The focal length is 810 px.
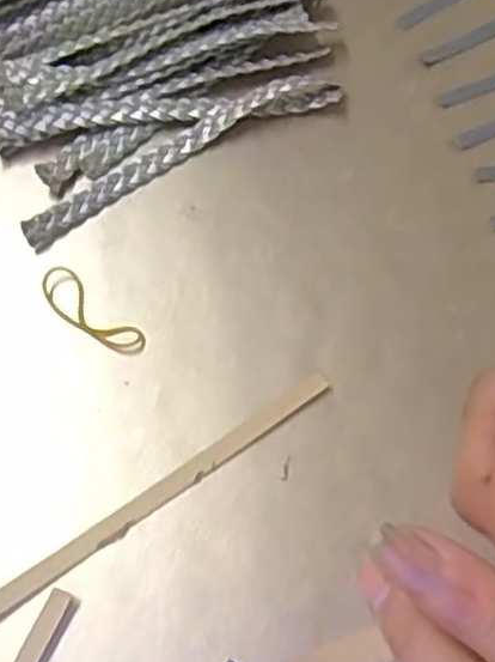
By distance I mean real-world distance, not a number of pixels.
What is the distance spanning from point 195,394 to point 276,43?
0.602 feet

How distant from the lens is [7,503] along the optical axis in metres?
0.327

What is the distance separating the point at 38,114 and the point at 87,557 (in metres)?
0.210

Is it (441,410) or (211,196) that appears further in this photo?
(211,196)

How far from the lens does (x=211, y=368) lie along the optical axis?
1.162 feet

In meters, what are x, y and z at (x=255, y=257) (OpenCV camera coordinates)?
(0.003, -0.034, 0.372)

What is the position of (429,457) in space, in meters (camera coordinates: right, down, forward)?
(0.073, 0.051, 0.333)

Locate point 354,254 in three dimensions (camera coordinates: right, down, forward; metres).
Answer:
(0.049, -0.035, 0.374)

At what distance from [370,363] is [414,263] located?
2.13 inches

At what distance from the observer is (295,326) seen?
1.175 ft

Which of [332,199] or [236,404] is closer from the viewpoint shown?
[236,404]

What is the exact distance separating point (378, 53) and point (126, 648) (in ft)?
1.010

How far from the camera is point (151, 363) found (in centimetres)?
35.3

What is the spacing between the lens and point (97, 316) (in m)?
0.359

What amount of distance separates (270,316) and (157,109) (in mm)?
122

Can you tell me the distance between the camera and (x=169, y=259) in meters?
0.372

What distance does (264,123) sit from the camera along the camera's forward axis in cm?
39.8

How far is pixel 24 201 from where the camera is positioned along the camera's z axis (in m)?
0.384

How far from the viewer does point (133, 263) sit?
1.218 feet

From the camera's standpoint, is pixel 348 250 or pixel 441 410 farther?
pixel 348 250

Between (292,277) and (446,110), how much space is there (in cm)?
11.9
